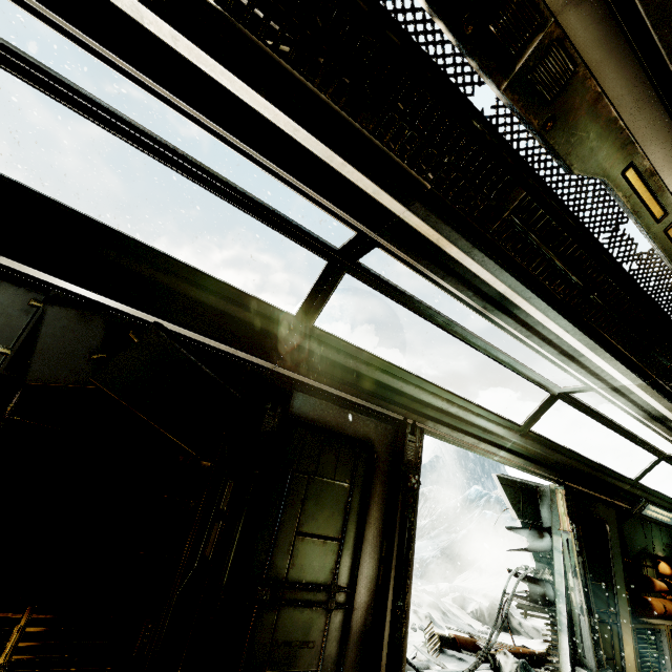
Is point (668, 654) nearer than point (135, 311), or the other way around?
point (135, 311)

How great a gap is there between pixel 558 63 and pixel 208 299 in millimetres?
2776

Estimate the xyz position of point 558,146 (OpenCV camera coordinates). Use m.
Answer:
(1.41, -1.21, 2.14)

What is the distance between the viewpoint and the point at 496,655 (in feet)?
16.2

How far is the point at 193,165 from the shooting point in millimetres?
2332

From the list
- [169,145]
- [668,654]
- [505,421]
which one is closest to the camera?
[169,145]

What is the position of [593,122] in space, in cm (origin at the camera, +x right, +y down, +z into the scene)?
(161, -133, 210)

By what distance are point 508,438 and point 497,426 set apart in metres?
0.37

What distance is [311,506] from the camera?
125 inches

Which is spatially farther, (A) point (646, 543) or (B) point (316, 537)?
(A) point (646, 543)

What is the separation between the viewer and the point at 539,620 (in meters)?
9.98

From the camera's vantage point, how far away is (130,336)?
2629 millimetres

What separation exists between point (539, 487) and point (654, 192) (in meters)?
5.25

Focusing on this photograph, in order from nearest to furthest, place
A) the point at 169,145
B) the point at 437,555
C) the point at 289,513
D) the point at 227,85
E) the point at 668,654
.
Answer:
the point at 227,85 < the point at 169,145 < the point at 289,513 < the point at 668,654 < the point at 437,555

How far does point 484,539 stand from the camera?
17453mm

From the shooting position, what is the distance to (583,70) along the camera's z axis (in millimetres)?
1933

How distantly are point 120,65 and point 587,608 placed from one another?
7.84m

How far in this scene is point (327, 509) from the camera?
3.26 m

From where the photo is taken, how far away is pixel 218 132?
206cm

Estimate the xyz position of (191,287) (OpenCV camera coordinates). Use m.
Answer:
(-1.17, -0.40, 2.72)

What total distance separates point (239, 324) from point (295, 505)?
1.74 metres

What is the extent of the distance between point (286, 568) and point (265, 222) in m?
2.93

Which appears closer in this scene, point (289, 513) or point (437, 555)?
point (289, 513)
